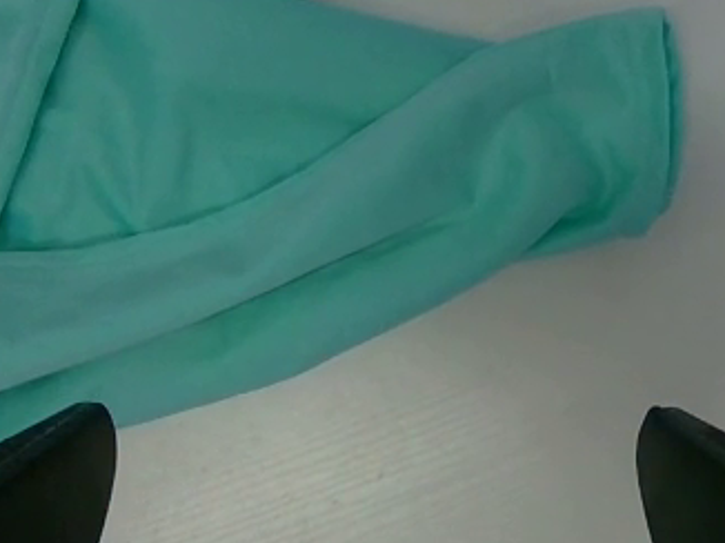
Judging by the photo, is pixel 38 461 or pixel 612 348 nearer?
pixel 38 461

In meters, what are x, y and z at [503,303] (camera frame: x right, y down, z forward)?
(0.060, 0.014, 0.371)

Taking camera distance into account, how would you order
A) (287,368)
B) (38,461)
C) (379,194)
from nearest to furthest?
(38,461), (379,194), (287,368)

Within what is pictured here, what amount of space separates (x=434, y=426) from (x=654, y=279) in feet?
0.369

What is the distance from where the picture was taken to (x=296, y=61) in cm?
35.0

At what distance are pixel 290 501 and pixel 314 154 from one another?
0.153 metres

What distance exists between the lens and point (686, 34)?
35.4 cm

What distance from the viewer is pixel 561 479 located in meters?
0.380

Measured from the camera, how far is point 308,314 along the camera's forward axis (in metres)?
0.357

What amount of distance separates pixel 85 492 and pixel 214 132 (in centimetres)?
24.3

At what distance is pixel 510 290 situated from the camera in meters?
0.371

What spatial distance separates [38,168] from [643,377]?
0.891 feet

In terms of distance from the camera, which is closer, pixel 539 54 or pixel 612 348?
pixel 539 54

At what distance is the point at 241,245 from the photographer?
35.0cm

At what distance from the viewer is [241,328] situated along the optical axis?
35.7cm

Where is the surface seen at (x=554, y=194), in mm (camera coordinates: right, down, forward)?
(76, -30, 346)

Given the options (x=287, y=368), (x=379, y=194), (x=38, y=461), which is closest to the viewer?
(x=38, y=461)

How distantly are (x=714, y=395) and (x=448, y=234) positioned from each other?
136 millimetres

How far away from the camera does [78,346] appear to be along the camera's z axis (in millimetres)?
341

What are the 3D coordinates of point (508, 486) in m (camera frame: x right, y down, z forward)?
(0.064, 0.095, 0.382)

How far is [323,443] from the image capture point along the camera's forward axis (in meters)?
0.384

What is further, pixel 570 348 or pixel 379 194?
pixel 570 348

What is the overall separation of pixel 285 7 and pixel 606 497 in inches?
9.69
